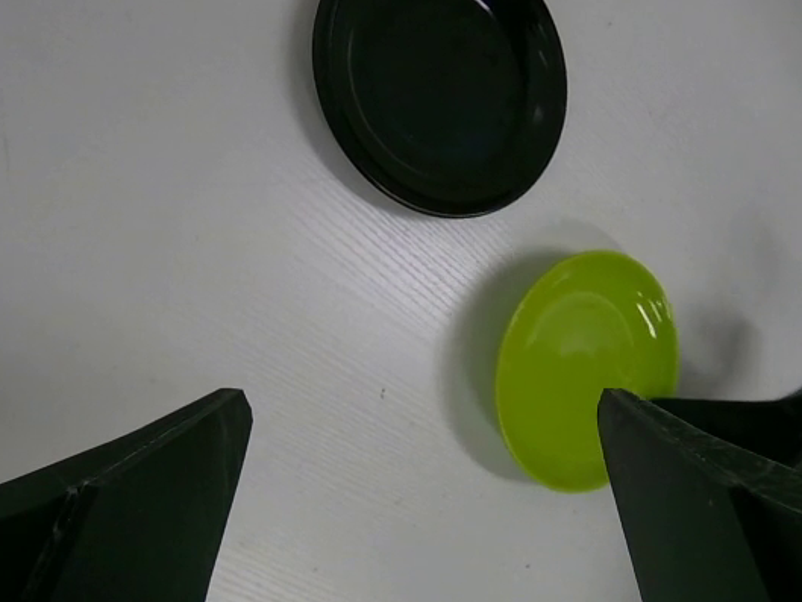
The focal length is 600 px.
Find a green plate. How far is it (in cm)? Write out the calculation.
Location: (593, 328)
Endpoints: (516, 457), (649, 275)
Span in the image = √((649 − 516)² + (457 − 275)²) = 225 px
Physical span ≈ 14.5 cm
Depth = focal length × physical span / span in the image = 600 × 14.5 / 225 = 38.7 cm
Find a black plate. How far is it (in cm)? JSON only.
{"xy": [437, 58], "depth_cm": 31.8}
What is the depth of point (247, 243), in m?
0.290
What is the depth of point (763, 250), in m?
0.464
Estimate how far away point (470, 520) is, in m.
0.367
